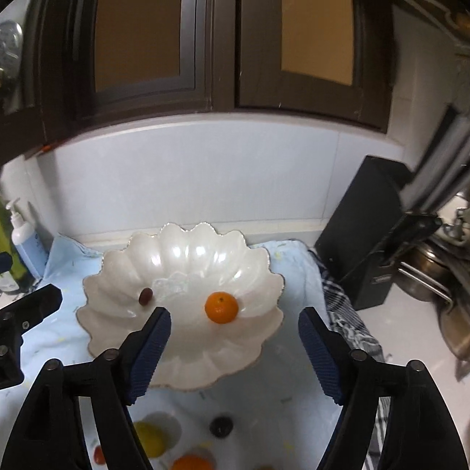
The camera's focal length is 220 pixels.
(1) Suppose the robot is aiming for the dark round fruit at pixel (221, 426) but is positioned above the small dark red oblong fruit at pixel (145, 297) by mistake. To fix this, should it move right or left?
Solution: right
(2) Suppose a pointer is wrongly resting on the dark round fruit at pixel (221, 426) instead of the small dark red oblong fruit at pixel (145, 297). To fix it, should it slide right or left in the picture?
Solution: left
